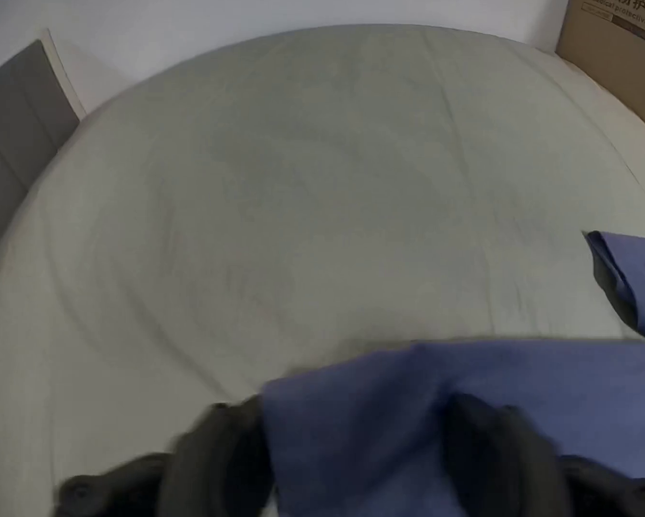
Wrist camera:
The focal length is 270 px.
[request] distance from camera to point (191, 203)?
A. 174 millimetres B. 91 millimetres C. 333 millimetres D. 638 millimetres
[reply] A.
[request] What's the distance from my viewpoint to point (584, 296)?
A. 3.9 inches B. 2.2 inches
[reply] A.
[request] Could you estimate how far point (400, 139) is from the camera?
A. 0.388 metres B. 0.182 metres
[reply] B.
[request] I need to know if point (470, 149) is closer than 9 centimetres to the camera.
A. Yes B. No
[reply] B.
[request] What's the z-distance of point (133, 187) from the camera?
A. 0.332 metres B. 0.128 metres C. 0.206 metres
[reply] C.
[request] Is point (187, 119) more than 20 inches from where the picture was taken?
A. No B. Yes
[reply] A.
